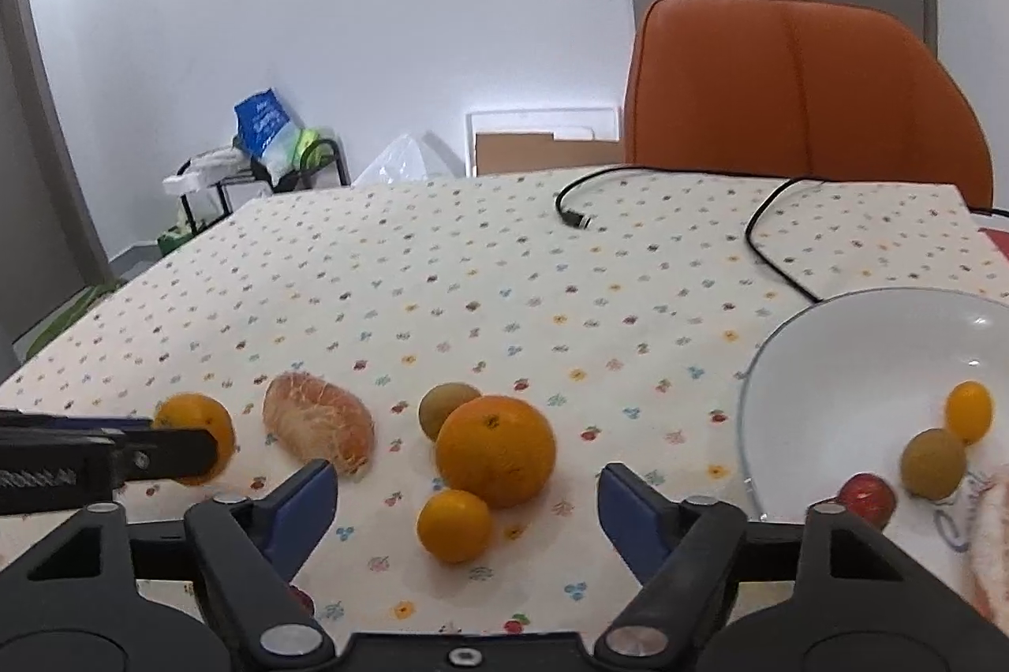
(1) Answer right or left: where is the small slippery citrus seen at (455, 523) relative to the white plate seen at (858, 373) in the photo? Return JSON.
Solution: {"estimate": "left"}
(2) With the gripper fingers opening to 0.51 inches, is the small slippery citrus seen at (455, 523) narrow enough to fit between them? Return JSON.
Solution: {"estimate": false}
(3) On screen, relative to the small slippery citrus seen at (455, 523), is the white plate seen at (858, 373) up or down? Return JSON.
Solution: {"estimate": "up"}
